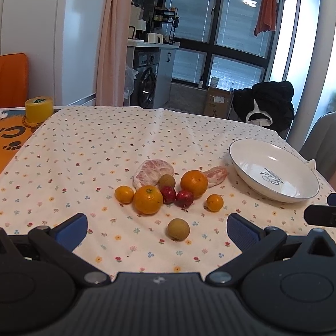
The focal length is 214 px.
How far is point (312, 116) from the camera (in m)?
1.120
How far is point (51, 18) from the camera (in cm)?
73.6
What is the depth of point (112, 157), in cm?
38.8
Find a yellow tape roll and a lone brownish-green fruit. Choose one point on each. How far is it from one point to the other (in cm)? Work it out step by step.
Yellow tape roll: at (39, 109), depth ≈ 46.9 cm
Lone brownish-green fruit: at (178, 228), depth ≈ 24.7 cm
Gap across the image ≈ 39.2 cm
Depth gap = 46.9 - 24.7 = 22.2 cm
Distance = √(gap across the image² + depth gap²) = √(39.2² + 22.2²) = 45.0 cm
